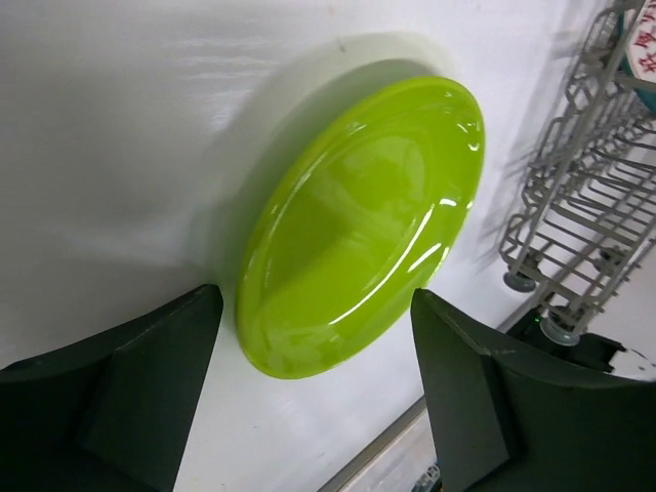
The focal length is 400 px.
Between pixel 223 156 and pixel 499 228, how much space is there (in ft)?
0.945

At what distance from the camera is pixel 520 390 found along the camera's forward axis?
0.065m

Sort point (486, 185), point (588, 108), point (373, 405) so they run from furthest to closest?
point (373, 405), point (588, 108), point (486, 185)

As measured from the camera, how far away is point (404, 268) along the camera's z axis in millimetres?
229

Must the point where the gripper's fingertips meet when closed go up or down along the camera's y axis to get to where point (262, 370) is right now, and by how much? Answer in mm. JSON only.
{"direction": "down", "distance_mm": 35}

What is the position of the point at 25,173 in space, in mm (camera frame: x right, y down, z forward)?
(-67, -17, 88)

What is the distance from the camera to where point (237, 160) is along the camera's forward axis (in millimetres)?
125

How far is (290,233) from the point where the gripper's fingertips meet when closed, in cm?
2.4

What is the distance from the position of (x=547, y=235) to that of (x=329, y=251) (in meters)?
0.397

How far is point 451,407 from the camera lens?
0.101 meters

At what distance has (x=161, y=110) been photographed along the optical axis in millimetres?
101

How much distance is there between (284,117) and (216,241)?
47mm

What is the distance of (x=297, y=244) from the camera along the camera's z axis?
159 millimetres

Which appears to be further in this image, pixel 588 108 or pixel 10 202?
pixel 588 108

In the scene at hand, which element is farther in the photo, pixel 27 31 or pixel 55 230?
pixel 55 230

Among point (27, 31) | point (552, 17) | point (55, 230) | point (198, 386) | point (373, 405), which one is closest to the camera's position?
point (27, 31)

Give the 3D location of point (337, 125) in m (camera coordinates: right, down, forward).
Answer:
(0.003, -0.039, 0.126)

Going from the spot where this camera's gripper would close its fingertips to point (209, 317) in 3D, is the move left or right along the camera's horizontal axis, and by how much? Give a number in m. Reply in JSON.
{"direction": "left", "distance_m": 0.036}

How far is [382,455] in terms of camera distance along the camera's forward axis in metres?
0.485

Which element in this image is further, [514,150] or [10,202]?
[514,150]

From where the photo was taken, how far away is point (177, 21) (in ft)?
0.302

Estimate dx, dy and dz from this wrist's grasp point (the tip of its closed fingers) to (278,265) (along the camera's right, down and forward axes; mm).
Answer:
(-13, -10, 7)

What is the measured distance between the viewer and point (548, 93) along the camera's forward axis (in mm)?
263

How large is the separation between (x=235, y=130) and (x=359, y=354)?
201mm

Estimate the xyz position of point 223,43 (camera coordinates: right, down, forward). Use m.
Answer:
(-0.027, -0.053, 0.102)

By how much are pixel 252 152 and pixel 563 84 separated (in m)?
0.248

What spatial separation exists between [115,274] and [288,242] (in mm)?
61
